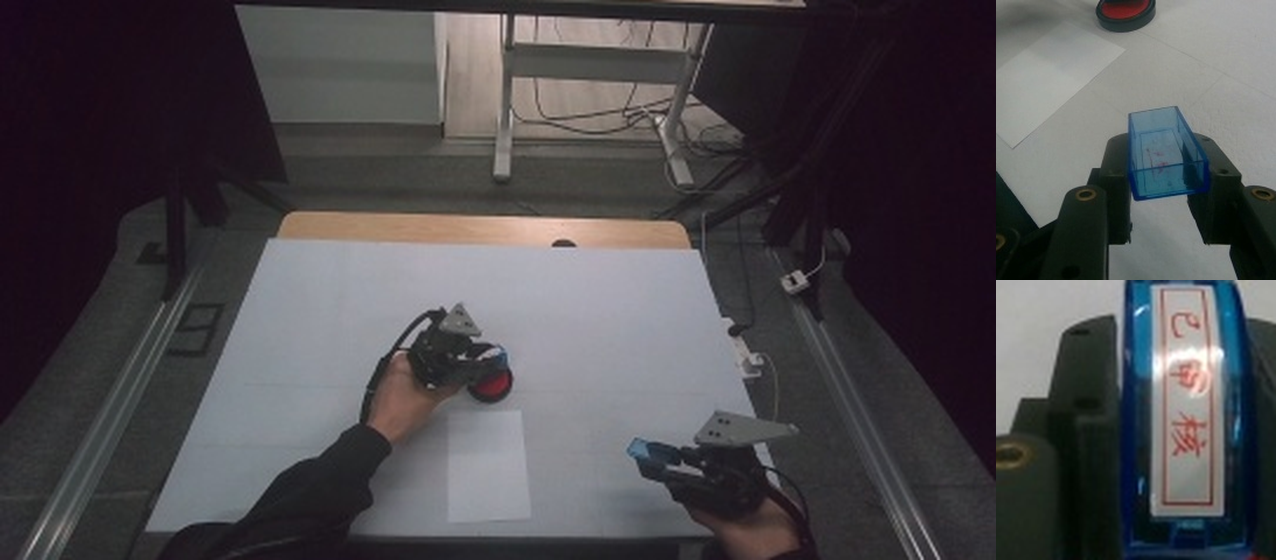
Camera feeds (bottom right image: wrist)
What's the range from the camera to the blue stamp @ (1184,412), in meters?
Roughly 0.097 meters
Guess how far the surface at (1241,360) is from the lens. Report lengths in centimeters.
Roughly 10.0 centimeters
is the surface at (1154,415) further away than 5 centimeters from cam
Yes
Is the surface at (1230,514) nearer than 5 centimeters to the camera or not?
No
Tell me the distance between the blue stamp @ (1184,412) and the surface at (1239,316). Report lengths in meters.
Roughly 0.021 meters
